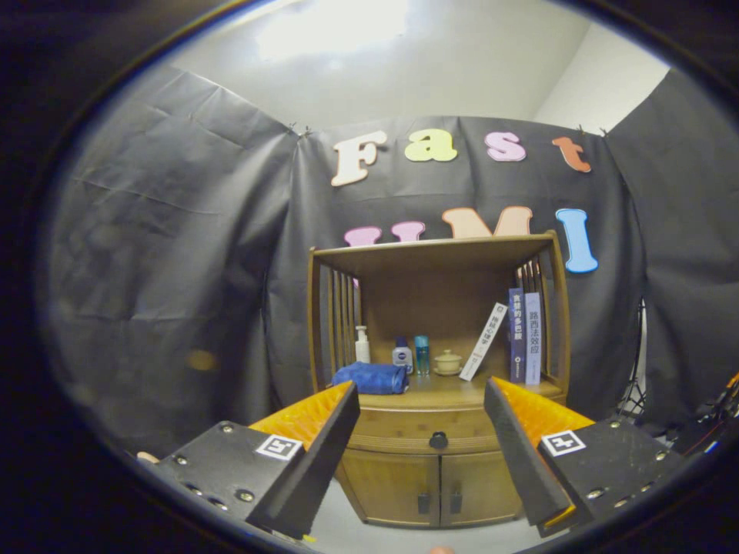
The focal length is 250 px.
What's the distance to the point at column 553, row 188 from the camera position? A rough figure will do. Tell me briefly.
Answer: It's about 82 centimetres away.
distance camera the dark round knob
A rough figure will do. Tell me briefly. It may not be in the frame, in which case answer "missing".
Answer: Depth: 37 centimetres.
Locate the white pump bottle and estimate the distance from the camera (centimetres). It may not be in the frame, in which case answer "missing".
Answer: column 362, row 345, 75 centimetres
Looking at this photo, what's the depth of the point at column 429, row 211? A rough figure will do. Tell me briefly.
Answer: Around 95 centimetres.
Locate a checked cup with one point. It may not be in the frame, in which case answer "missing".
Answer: missing
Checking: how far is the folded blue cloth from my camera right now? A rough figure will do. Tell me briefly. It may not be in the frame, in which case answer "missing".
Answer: That's 53 centimetres.
